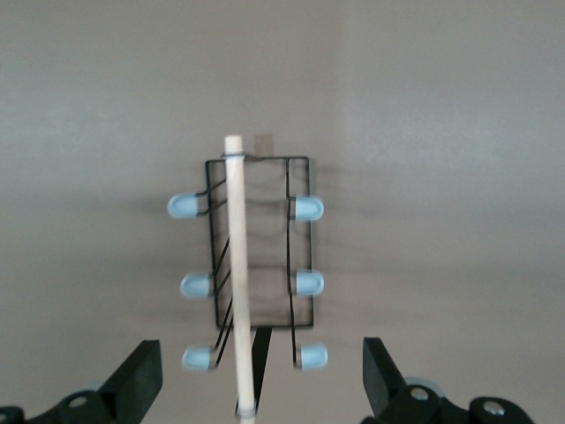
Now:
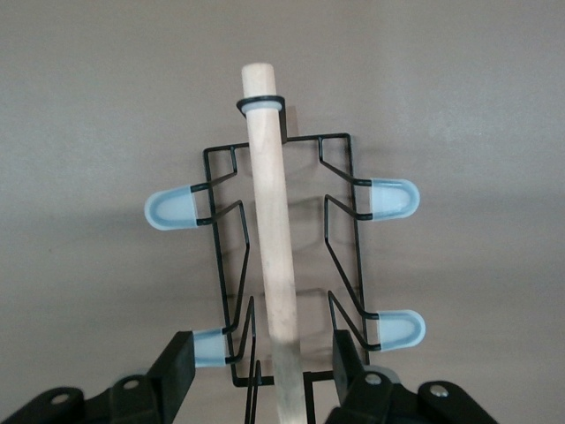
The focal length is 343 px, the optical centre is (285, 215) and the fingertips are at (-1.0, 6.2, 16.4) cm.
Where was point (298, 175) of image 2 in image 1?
[272, 182]
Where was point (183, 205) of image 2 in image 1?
[190, 204]
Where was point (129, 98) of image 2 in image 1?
[155, 120]
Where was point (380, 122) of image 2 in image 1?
[332, 149]
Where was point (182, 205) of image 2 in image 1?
[189, 204]
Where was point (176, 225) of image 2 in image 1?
[184, 215]
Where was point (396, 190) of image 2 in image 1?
[311, 204]
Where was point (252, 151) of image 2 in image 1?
[227, 184]
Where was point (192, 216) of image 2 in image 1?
[194, 211]
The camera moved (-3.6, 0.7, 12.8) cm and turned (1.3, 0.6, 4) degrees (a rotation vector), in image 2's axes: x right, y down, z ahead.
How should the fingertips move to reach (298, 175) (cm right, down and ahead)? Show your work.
Same point in image 1: (272, 182)
Lens distortion: small
With the camera's turn undone = (272, 182) rotated by (-1.3, -0.6, -4) degrees = (266, 191)
Disparity in x = 266 - 298 = -32 px
Pixels from centre = 266 - 285 = -19 px
Depth = (focal length * move right - pixels from centre * move ahead) / disparity = (343 * (-3.6) - (-19) * 12.8) / (-32) = (-1234.8 - (-243.2)) / (-32) = -991.6 / (-32) = 31.0 cm
Right of the camera = (x - centre x) * depth / focal length = (298 - 285) * 31.0 / 343 = 1.2 cm
Down from the camera = (y - centre y) * depth / focal length = (175 - 215) * 31.0 / 343 = -3.6 cm
Offset = (right, down, depth) - fingertips = (1.2, -3.6, 31.0) - (-1.0, 6.2, 16.4) = (2.2, -9.8, 14.6) cm
Between the fingers? no
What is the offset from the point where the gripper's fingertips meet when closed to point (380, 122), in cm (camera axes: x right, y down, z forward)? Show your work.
Same point in image 1: (332, 149)
Lens distortion: small
With the camera's turn undone = (332, 149) rotated by (-1.3, -0.6, -4) degrees = (324, 154)
Disparity in x = 324 - 380 = -56 px
Pixels from centre = 324 - 285 = 39 px
Depth = (focal length * move right - pixels from centre * move ahead) / disparity = (343 * (-3.6) - 39 * 12.8) / (-56) = (-1234.8 - 499.2) / (-56) = -1734 / (-56) = 31.0 cm
Right of the camera ~ 8.7 cm
Down from the camera ~ -8.5 cm
Offset = (right, down, depth) - fingertips = (8.7, -8.5, 31.0) - (-1.0, 6.2, 16.4) = (9.7, -14.7, 14.6) cm
Between the fingers? no
